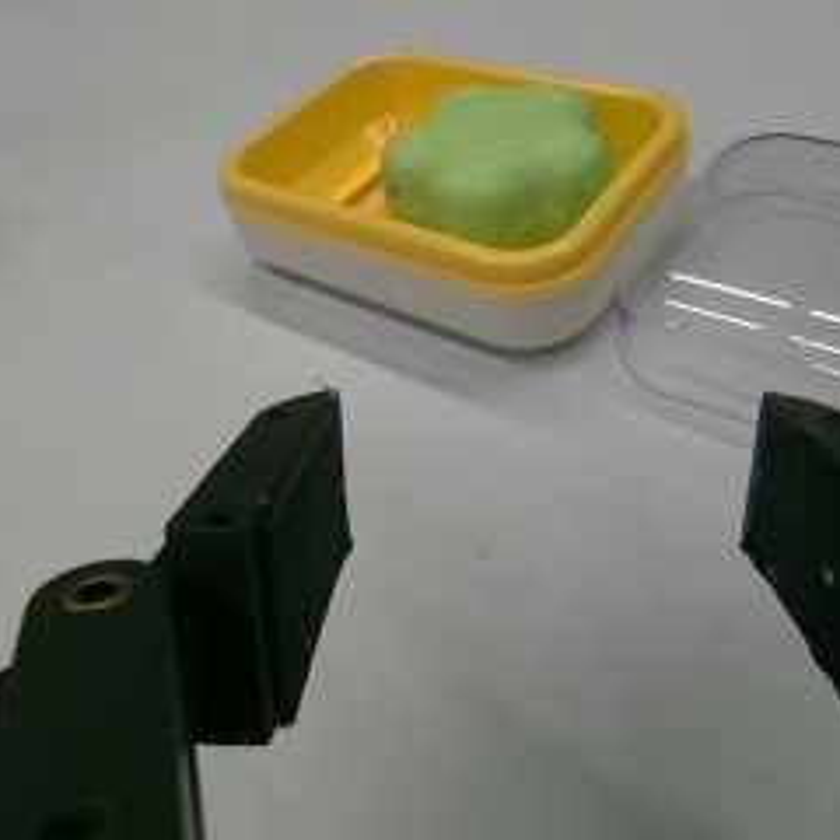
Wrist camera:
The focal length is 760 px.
**Down or up in the picture: which way must the soap dish at pixel (x=516, y=299) go to end up at the green flower-shaped soap?**
Up.

**Quick one: the soap dish at pixel (x=516, y=299) wider than 30 centimeters? (Y/N)**
N.

